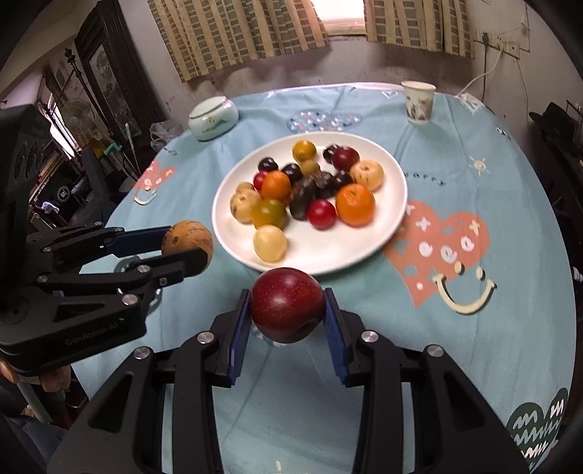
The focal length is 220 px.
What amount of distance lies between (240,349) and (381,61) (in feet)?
3.788

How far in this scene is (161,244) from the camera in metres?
0.154

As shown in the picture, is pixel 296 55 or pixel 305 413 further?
pixel 296 55

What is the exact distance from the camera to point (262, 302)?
102mm

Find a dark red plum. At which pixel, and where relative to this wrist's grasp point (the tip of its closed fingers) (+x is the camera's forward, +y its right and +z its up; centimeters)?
(286, 304), offset (-3.2, -0.2, 0.7)

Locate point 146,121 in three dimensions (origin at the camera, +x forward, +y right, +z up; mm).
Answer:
(1226, -1033, 853)

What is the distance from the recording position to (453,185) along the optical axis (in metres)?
0.248

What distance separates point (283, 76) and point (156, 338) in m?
1.223

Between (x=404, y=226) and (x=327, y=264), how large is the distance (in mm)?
107

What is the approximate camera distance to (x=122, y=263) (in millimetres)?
323

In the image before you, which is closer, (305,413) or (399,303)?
(305,413)

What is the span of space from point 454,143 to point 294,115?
13.92 inches

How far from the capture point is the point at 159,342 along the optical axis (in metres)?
0.226

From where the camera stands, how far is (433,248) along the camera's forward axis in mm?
213

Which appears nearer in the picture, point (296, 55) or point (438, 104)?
point (438, 104)

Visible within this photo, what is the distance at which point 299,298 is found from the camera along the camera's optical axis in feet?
0.324

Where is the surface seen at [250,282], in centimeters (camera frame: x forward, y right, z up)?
(25.3, -4.3, -5.1)

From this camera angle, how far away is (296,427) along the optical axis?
14.9 cm
